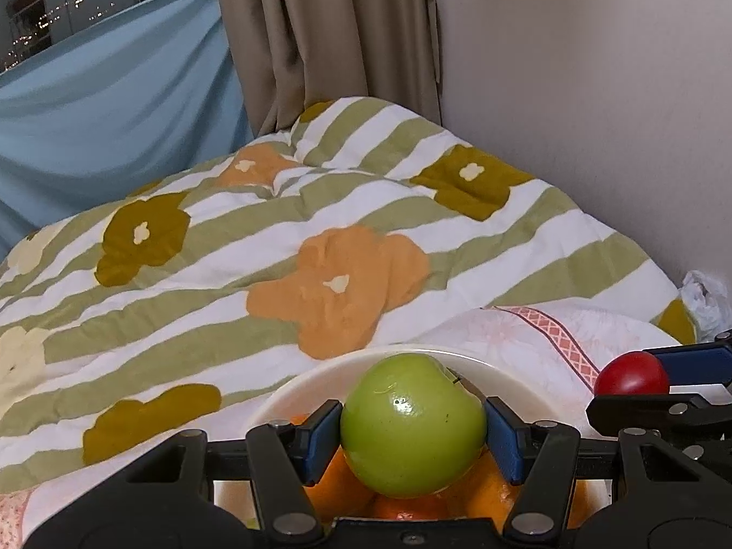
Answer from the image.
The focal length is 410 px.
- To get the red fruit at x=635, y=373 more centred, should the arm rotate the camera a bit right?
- yes
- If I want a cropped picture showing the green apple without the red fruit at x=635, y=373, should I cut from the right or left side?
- right
